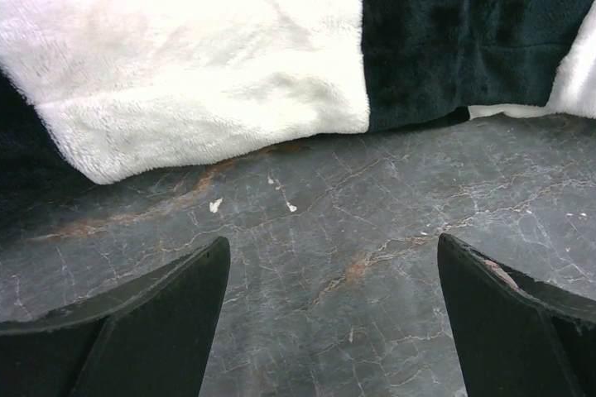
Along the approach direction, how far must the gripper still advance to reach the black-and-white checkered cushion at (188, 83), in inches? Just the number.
2.3
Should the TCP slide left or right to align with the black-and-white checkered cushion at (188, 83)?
left
